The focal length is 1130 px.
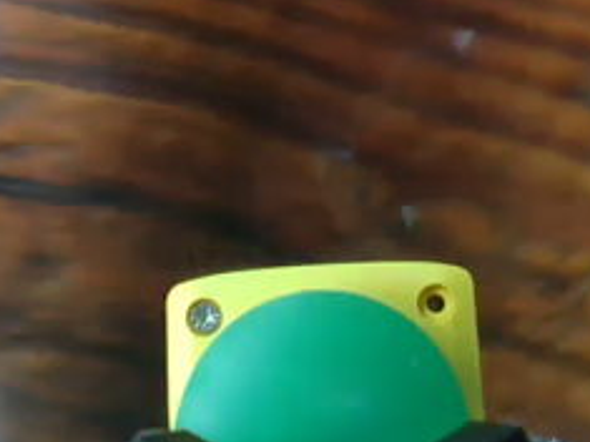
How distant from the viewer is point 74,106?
1.906 ft

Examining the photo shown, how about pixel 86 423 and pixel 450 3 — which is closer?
pixel 450 3

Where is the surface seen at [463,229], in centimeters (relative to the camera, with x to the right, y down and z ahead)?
(8.4, 0.4, 56.8)

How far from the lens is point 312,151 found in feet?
1.87

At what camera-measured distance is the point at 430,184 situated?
1.855 ft

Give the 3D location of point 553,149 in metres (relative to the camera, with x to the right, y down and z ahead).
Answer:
(0.128, -0.035, 0.554)

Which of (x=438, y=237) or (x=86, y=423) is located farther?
(x=86, y=423)

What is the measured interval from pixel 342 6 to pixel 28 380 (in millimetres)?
255

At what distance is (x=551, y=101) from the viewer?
0.55 metres

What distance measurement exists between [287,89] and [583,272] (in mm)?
174

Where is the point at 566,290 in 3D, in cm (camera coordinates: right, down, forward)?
(13.6, 3.5, 56.6)

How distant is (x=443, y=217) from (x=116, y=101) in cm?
17.5

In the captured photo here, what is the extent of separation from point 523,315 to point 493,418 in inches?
2.18

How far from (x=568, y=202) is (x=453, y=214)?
57 millimetres

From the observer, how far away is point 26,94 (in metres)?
0.58

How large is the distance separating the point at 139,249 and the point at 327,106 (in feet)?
0.40

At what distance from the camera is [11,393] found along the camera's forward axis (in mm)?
612

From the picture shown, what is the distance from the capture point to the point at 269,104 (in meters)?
0.57

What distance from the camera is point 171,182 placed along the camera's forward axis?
0.58 metres

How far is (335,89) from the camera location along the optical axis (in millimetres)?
563
